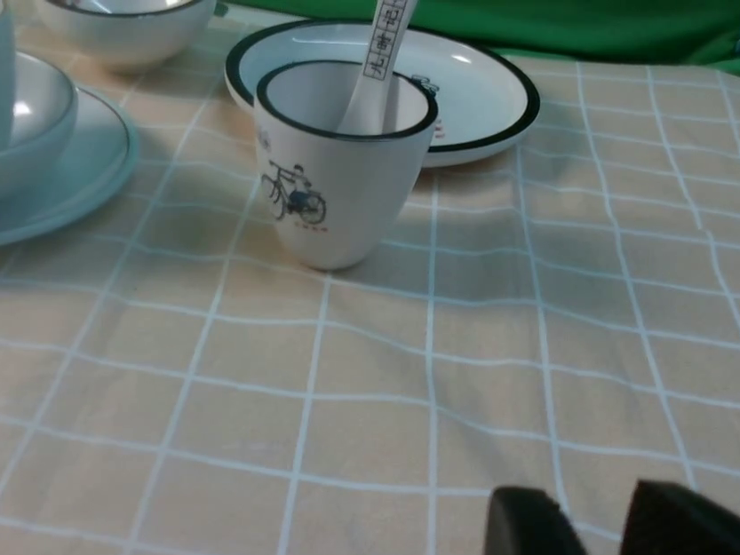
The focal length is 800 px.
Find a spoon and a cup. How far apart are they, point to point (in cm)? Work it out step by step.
Spoon: at (363, 121), depth ≈ 37.1 cm
Cup: at (336, 176), depth ≈ 32.9 cm
Gap in the image plane ≈ 3.7 cm
Depth gap = 37.1 − 32.9 = 4.2 cm
Total distance = √(gap in the image plane² + depth gap²) = √(3.7² + 4.2²) = 5.6 cm
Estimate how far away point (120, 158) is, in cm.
39.7
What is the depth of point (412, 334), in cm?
35.1
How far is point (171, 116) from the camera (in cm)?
48.1
